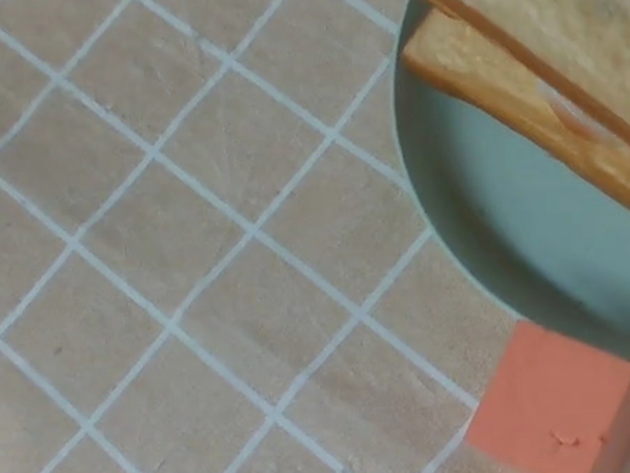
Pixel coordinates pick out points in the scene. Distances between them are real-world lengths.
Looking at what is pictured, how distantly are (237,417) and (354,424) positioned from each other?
1.46 inches

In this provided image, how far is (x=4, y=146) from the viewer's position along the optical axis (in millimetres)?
449

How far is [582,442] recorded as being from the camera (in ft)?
1.030

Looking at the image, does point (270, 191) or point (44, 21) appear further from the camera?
point (44, 21)

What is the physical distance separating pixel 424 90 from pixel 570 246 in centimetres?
6.6

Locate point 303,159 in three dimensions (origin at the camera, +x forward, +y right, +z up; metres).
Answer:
(0.408, -0.003, 0.025)

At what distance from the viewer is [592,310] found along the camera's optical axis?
35.7 centimetres

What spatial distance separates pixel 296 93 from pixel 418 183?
6.6 centimetres

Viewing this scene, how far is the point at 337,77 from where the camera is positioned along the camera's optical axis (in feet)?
1.359

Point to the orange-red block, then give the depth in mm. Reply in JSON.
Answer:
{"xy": [560, 427], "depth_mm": 317}

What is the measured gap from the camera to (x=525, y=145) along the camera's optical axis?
38.2 centimetres

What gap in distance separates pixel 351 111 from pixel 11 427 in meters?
0.147

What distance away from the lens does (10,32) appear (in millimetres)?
465

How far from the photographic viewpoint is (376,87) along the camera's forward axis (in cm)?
40.8

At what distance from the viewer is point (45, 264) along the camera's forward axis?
42.7cm

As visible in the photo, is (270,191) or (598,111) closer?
(598,111)

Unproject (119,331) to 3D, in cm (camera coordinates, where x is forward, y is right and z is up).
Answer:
(40.9, -6.1, -3.0)

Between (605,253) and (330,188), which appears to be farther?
(330,188)
